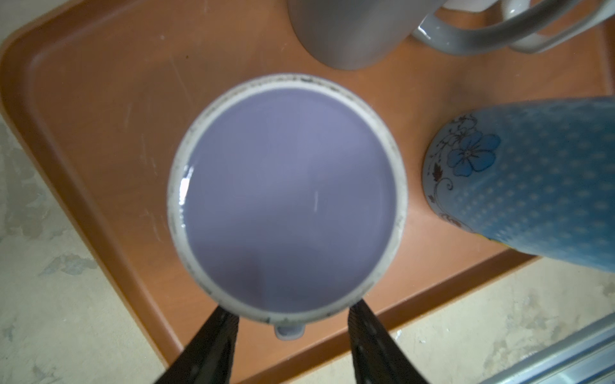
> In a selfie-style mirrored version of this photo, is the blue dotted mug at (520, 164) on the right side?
No
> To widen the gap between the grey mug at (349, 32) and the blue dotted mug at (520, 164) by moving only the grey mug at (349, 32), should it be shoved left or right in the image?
Left
